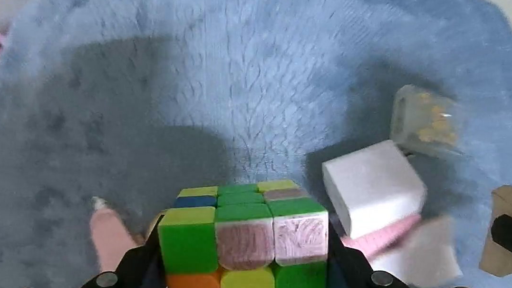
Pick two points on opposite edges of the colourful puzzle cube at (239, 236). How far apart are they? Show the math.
Physical size ≈ 1.9 cm
Edges: (216, 238), (272, 235)
Size in pixels = sqrt((272 - 216)^2 + (238 - 235)^2) = 56 px
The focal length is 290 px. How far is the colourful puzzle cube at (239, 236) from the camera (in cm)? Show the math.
Depth = focal length * physical size / size in pixels = 290 * 1.9 / 56 = 9.8 cm
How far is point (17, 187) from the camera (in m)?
0.21
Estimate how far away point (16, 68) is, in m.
0.24
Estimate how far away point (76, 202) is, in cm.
20.9
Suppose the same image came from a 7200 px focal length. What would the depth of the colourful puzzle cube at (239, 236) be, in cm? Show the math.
Depth = focal length * physical size / size in pixels = 7200 * 1.9 / 56 = 244.3 cm
